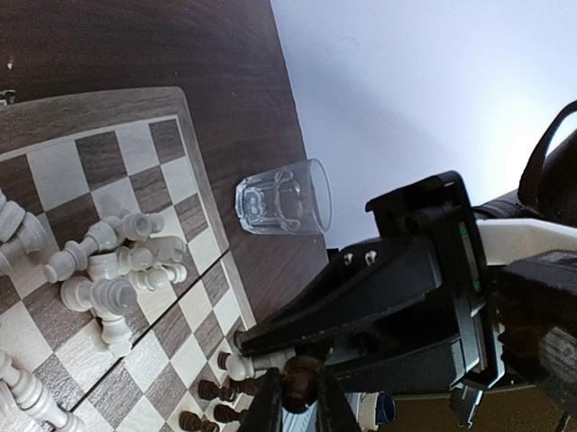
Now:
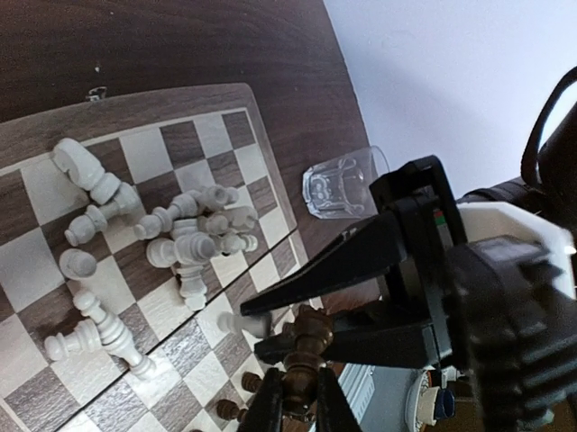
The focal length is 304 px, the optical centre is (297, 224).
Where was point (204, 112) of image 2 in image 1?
[128, 120]
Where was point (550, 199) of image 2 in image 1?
moved
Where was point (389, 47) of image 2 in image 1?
[332, 53]
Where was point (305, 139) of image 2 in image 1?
[239, 149]
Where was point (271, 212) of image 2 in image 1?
[201, 234]
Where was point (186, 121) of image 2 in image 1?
[106, 131]
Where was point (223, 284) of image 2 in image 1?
[150, 321]
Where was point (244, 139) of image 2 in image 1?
[173, 151]
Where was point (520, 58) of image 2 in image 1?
[466, 72]
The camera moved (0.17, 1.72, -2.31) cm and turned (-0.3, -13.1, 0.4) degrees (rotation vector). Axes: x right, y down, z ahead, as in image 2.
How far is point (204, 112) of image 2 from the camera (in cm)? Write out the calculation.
Same point in image 1: (128, 120)
Lens distortion: too large to triangulate
Estimated depth: about 20.7 cm
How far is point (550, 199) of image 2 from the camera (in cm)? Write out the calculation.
Same point in image 1: it moved, so can't triangulate
Estimated depth: about 11.1 cm
